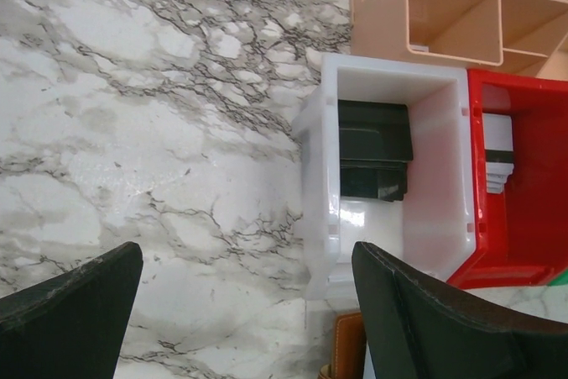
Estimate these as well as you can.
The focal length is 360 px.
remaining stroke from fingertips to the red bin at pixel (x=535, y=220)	12.4 cm
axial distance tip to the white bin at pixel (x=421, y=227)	10.5 cm
